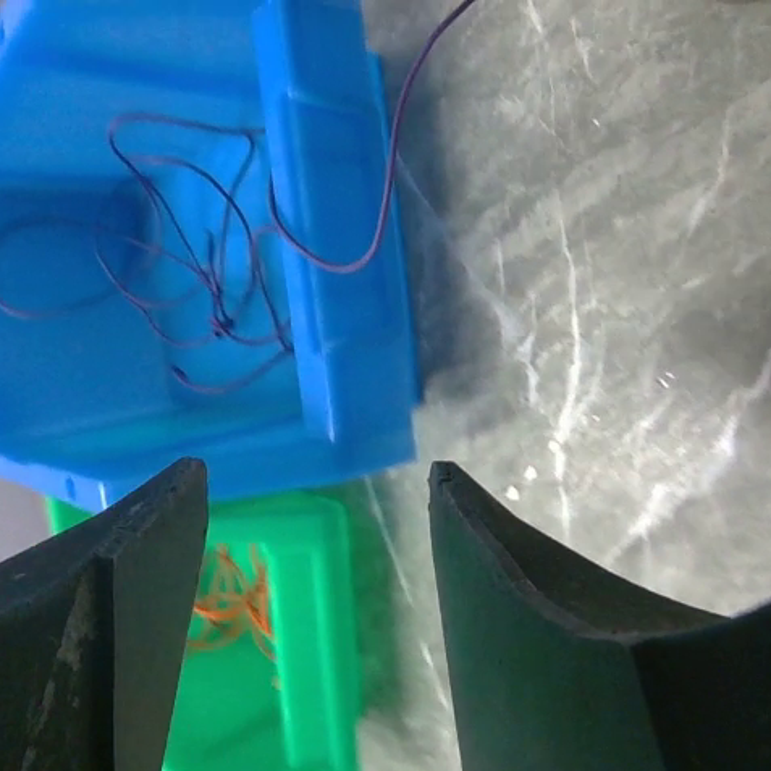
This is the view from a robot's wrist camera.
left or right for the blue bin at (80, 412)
left
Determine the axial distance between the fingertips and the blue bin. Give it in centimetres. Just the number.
14.9
